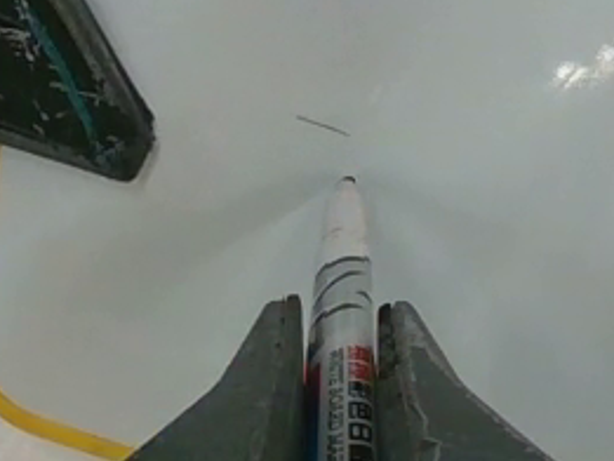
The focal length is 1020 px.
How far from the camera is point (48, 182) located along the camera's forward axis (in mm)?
246

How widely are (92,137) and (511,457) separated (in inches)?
5.72

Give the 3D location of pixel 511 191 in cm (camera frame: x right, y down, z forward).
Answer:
(4.6, -0.9, 22.3)

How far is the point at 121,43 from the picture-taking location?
0.22 meters

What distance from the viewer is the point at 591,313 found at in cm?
23.5

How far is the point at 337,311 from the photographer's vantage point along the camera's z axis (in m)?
0.15

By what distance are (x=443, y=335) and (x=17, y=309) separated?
0.364ft

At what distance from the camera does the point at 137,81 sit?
0.734 feet

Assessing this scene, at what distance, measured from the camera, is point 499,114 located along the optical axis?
21.4 centimetres

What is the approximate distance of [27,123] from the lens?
209mm

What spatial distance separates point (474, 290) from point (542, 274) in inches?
0.65

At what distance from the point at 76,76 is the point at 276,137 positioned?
4.7cm

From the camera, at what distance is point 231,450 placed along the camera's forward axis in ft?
0.30

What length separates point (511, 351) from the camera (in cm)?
24.4

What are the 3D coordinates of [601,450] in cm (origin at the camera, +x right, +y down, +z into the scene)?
(7.4, 5.5, 25.3)

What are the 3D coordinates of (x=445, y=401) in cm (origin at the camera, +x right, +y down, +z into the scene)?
(1.4, 1.7, 10.1)
